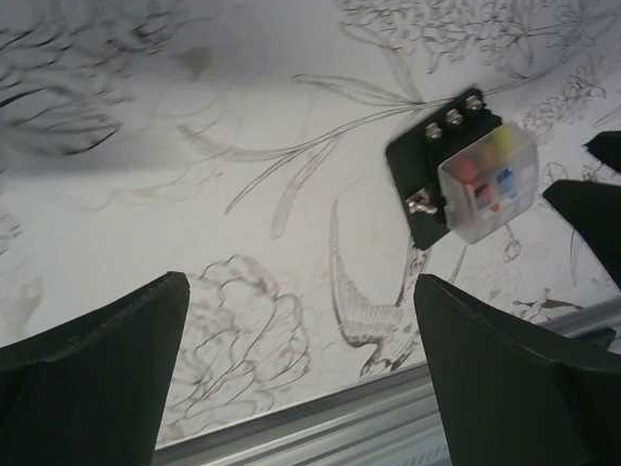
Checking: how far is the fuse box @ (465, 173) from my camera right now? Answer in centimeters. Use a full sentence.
From the lens, the fuse box @ (465, 173) is about 23.4 cm away.

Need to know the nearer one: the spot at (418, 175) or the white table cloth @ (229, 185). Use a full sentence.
Weighing the spot at (418, 175) against the white table cloth @ (229, 185) for camera distance, the nearer is the white table cloth @ (229, 185).

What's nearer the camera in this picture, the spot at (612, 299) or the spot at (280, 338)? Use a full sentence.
Measured from the camera, the closer of the spot at (612, 299) and the spot at (280, 338) is the spot at (280, 338).

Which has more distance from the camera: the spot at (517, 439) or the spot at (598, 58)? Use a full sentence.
Depth comparison of the spot at (598, 58) and the spot at (517, 439): the farther is the spot at (598, 58).

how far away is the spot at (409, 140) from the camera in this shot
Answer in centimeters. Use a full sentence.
The photo places the spot at (409, 140) at a depth of 23.9 cm.

